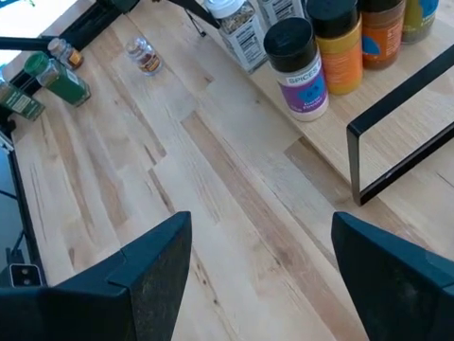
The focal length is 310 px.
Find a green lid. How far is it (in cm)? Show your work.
Location: (36, 64)
Endpoints: (27, 73), (45, 55)
Size in pixels = sqrt((45 - 27)^2 + (73 - 55)^2) = 25 px
Physical size: about 4.4 cm
Distance = focal length * physical size / size in pixels = 310 * 4.4 / 25 = 54.6 cm
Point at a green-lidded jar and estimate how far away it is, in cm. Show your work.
Location: (55, 77)
Endpoints: (49, 89), (65, 68)
Size in pixels = sqrt((65 - 49)^2 + (89 - 68)^2) = 26 px
Physical size: about 4.8 cm
Distance = focal length * physical size / size in pixels = 310 * 4.8 / 26 = 57.2 cm
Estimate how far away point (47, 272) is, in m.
0.483
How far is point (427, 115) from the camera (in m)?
0.308
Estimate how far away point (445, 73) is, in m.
0.316
